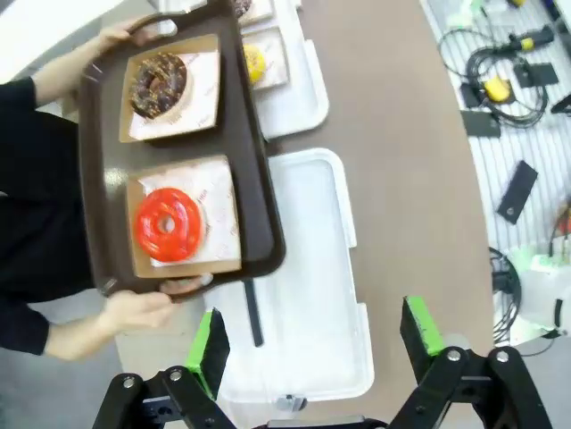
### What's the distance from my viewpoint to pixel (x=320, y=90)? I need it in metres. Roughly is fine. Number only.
0.55

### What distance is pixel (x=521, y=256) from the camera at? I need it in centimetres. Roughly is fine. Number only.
61

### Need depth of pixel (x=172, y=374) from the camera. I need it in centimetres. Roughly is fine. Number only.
10

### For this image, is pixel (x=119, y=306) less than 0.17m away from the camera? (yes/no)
No.

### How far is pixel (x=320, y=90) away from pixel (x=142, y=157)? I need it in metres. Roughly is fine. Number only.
0.33

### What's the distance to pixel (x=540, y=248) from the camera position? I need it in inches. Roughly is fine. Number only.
23

